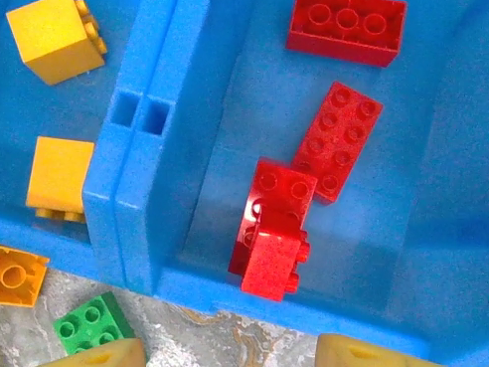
Which arrow key, right or left, moves a cursor on this image from the red plastic brick at (339, 24) toward the green brick at (98, 322)?
a: right
b: left
b
If the image centre were the origin and the x-axis pointed right, would the blue bin at (422, 268)'s x value be positive or negative?
a: positive
b: negative
a
Reading the image from its right edge, does the red lego at (279, 245) come later than the green brick at (98, 322)?
a: no
b: yes
a
If the picture were mirrored top-to-bottom, would the red lego at (279, 245) then sit nearer the bottom edge than the green brick at (98, 322)?
a: no
b: yes
b
